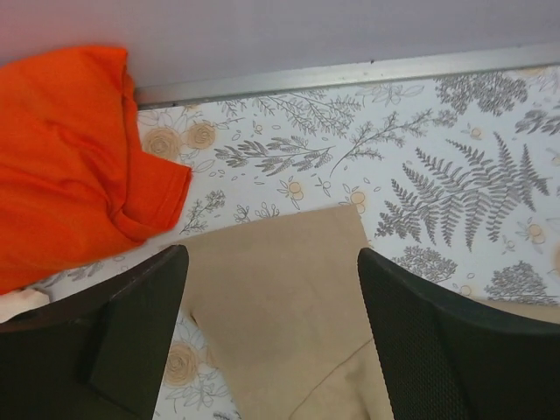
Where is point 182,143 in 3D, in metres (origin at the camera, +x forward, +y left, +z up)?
(0.333, 0.088, 0.068)

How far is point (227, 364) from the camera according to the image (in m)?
0.301

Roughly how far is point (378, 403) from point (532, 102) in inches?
11.89

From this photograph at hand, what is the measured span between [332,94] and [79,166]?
0.237 metres

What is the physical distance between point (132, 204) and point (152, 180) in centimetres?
2.9

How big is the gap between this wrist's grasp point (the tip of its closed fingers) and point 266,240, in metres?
0.164

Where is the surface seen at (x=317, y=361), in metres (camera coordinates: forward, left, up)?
(0.295, -0.038, -0.128)

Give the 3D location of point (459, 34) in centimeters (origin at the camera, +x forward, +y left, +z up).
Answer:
(30.7, -16.9, 16.2)

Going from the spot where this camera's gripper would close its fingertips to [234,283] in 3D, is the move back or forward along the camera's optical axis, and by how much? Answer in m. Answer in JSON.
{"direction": "forward", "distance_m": 0.161}

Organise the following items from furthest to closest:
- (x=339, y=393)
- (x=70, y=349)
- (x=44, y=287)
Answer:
(x=44, y=287)
(x=339, y=393)
(x=70, y=349)

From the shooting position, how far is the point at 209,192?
32.4 centimetres

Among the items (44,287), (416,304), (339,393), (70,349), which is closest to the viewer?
(70,349)

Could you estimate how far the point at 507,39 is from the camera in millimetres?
316

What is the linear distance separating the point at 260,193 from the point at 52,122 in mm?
188

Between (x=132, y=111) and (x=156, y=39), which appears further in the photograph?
(x=132, y=111)

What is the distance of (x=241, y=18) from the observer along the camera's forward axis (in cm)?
27.4

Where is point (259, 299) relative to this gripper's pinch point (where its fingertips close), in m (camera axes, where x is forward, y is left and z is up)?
(0.157, 0.011, -0.059)

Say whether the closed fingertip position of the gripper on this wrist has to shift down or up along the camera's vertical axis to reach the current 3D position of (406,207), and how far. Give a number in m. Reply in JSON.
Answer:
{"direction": "up", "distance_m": 0.023}

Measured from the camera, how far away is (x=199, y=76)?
1.120 feet

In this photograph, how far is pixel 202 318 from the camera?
308 mm

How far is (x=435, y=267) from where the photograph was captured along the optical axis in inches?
11.73

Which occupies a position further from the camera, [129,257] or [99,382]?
[129,257]

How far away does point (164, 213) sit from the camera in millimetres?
315

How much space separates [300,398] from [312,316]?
0.070m

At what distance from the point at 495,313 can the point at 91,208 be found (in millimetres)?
292

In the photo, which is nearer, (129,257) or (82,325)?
(82,325)

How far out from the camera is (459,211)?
0.994 feet
